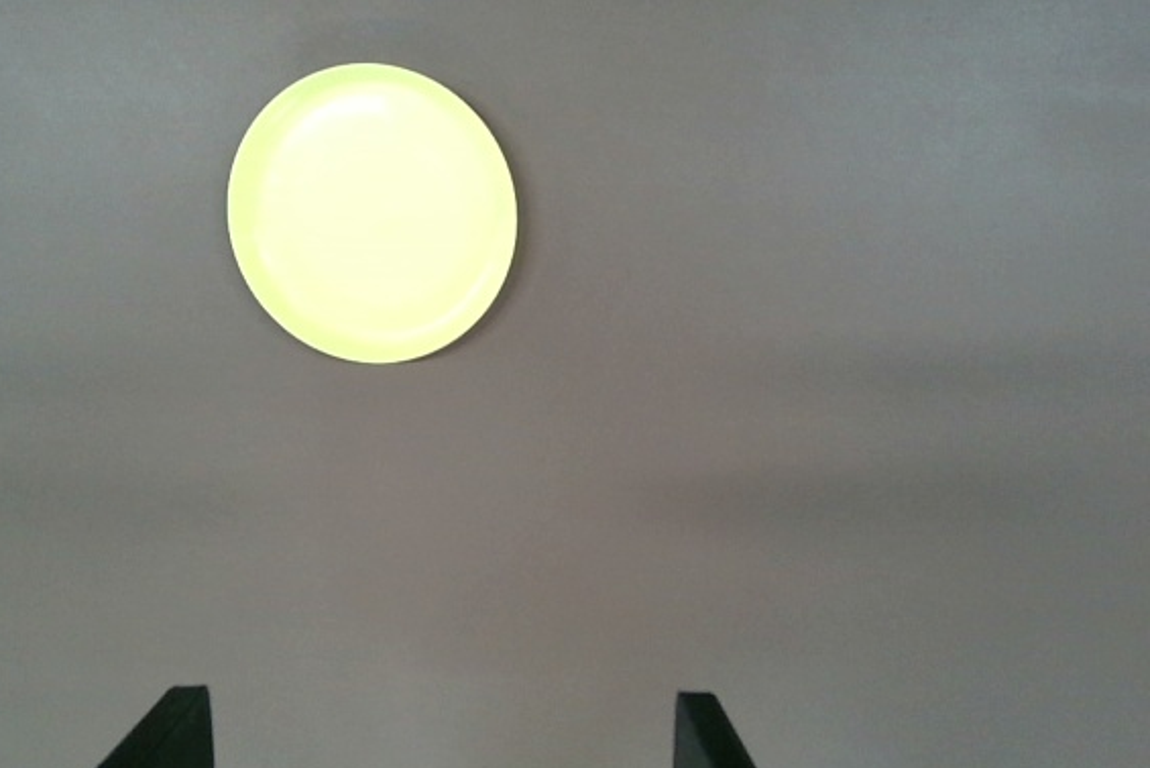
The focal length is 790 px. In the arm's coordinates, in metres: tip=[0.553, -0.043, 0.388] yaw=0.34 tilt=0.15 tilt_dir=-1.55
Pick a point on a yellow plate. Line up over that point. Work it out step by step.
Yellow plate: at (369, 188)
Going straight down, the gripper lands at: (509, 363)
Gap right in the picture: about -0.089 m
Gap up in the picture: about 0.116 m
Picture right, in the arm's axes = (cos(yaw), sin(yaw)) = (cos(0.34), sin(0.34)) = (0.943, 0.333)
Picture up, in the arm's axes = (-sin(yaw), cos(yaw)) = (-0.333, 0.943)
Move = gap right * picture right + gap up * picture up = -0.089 * (0.943, 0.333) + 0.116 * (-0.333, 0.943) = (-0.123, 0.080) m
Target = tip + move = (0.553, -0.043) + (-0.123, 0.080) = (0.430, 0.037) m
Length of the move = sqrt((-0.123)^2 + 0.080^2) = 0.147 m
Lined up before moving (within 0.02 m)? 0.147 >= 0.02, so no
